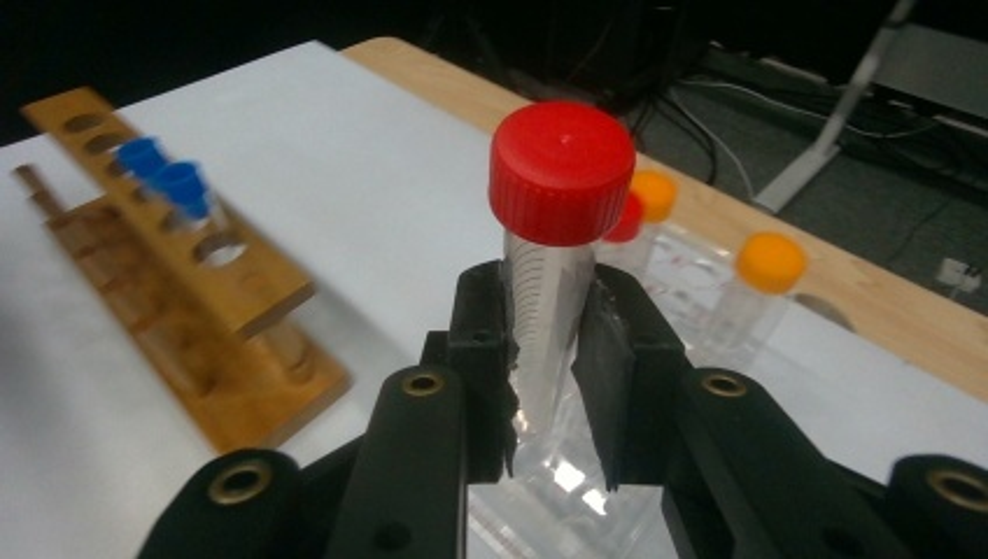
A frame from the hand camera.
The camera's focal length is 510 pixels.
<question>In a top-to-bottom list of what's in the photo, would the orange cap at 770,264 be placed after the red-capped test tube?
[1] yes
[2] no</question>
<answer>[1]</answer>
<question>Suppose the blue cap at 175,180 is rotated so it points at the red-capped test tube. Does it then point left or right in the camera's view?
[1] left
[2] right</question>
<answer>[2]</answer>
<question>Facing the camera, which way do I nudge the red-capped test tube so it gets nearer the blue cap at 175,180, my left or right?
[1] left
[2] right</question>
<answer>[2]</answer>
<question>Moving straight at a fixed speed, which of the red-capped test tube or the orange cap at 770,264 would take the camera more seconds to touch?
[1] the red-capped test tube
[2] the orange cap</question>
<answer>[2]</answer>
